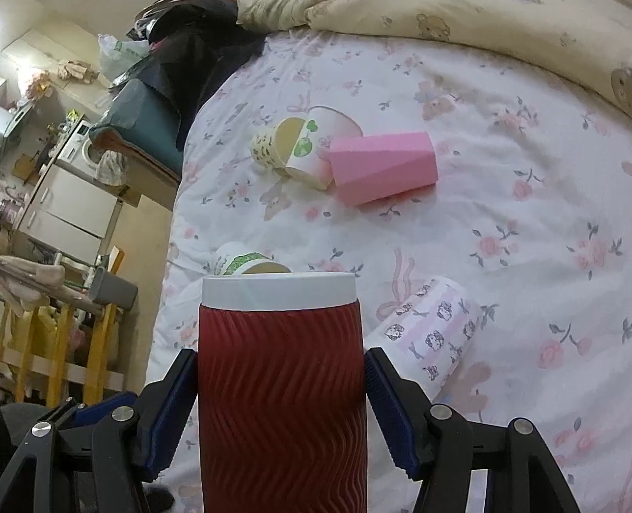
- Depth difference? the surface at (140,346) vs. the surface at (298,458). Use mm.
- About 1191mm
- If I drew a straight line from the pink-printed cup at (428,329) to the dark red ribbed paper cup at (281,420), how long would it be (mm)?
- About 117mm
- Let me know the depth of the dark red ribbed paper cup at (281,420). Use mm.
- About 82mm
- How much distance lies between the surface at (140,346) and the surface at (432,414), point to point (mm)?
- About 1551mm
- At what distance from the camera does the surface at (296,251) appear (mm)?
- About 326mm
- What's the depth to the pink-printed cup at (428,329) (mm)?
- About 169mm
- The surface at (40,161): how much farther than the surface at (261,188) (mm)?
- About 1435mm
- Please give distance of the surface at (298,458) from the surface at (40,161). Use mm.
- About 3244mm
